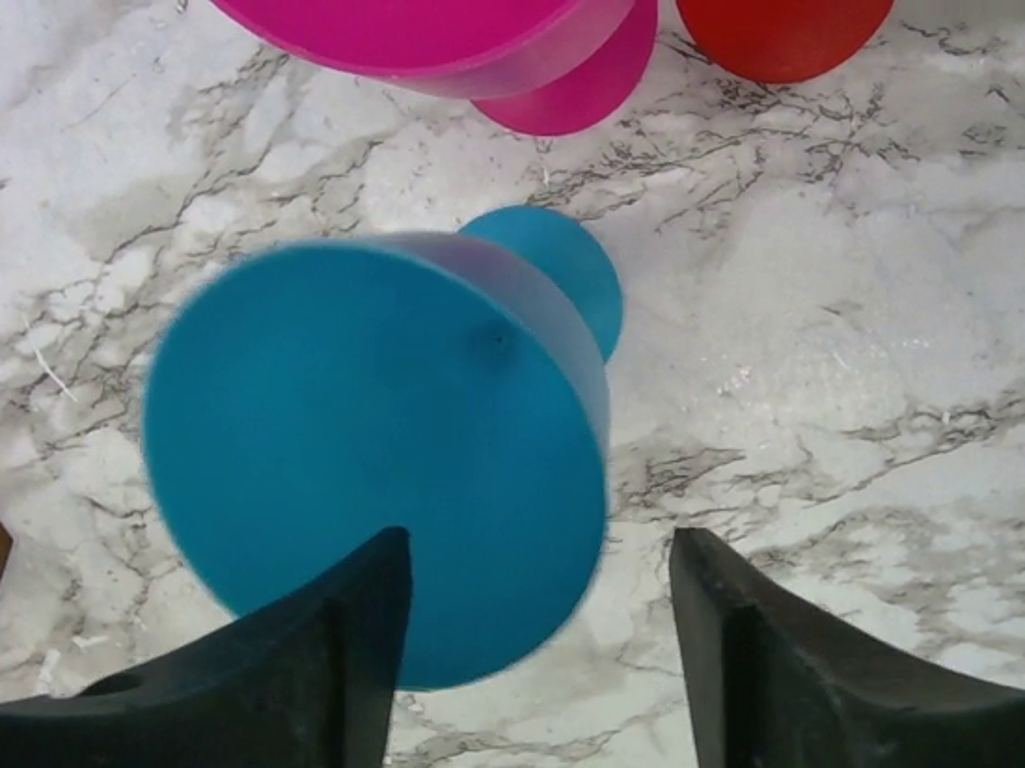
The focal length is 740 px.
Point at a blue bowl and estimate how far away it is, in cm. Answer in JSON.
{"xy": [345, 390], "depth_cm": 15.4}
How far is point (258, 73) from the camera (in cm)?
26.0
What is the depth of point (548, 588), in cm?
13.8
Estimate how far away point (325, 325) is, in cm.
14.0
